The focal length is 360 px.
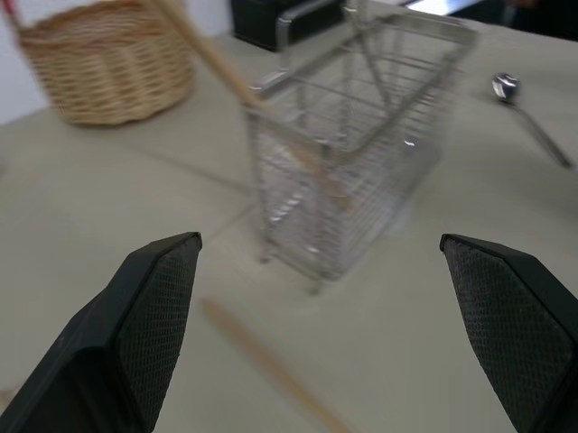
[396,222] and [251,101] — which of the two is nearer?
[251,101]

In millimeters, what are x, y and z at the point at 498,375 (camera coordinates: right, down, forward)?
(45, 33, 76)

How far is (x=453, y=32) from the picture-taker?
287 millimetres

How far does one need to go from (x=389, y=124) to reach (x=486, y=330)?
0.148 meters

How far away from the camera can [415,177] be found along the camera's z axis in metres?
0.346

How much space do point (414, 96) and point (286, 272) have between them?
0.159 m

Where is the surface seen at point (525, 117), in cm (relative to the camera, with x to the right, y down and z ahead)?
(28.2, -12.3, 42.0)

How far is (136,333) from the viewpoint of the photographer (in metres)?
0.063

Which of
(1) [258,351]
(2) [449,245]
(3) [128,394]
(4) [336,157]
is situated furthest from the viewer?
(1) [258,351]

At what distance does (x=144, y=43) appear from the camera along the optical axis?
413 millimetres

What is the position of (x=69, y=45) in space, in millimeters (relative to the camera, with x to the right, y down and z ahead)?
(-238, -193, 388)

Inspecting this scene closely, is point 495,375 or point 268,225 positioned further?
point 268,225

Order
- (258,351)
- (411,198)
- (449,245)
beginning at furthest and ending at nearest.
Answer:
(411,198) > (258,351) > (449,245)

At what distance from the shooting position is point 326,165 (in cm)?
19.1

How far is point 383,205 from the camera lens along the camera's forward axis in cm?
31.9

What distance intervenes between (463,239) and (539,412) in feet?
0.139

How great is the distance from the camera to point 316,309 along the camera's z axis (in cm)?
26.6

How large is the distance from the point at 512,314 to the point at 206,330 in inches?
8.78

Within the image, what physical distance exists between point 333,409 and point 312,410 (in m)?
0.013

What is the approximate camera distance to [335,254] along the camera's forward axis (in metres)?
0.254

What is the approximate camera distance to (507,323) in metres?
0.073

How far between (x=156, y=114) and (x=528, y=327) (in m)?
0.491

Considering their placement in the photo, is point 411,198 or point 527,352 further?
point 411,198
